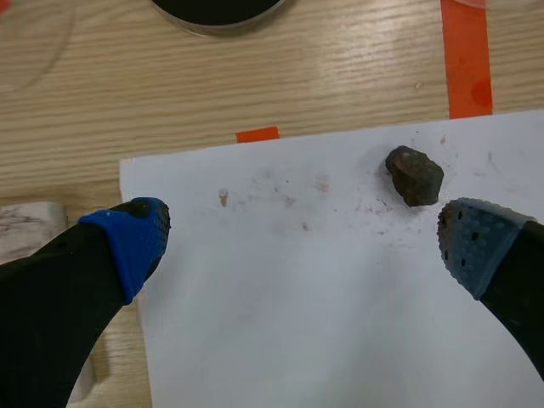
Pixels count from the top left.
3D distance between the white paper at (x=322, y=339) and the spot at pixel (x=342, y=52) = 14 cm
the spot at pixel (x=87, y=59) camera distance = 17 cm
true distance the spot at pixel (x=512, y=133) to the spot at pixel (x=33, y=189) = 24 cm
